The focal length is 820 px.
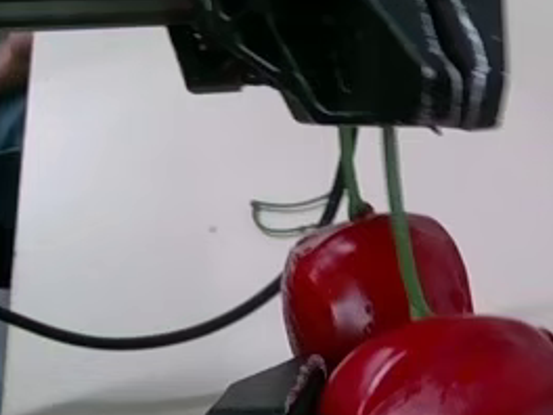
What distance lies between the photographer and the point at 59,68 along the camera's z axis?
573 mm

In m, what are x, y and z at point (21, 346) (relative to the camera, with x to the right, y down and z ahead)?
(-0.116, 0.065, 0.387)

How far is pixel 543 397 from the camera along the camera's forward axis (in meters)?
0.077

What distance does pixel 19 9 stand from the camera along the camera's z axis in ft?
0.506

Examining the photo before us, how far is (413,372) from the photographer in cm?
8.0

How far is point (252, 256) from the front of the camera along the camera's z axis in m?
0.390

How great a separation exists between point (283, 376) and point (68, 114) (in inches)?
18.44

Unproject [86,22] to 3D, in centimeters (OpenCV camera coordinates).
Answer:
(-3.3, -3.2, 15.6)

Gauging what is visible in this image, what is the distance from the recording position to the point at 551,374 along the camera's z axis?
0.080 m

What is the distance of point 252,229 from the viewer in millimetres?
406

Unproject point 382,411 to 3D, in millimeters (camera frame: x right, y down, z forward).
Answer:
(10, 20, 79)

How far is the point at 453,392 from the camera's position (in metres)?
0.077

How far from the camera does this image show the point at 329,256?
10.3 centimetres
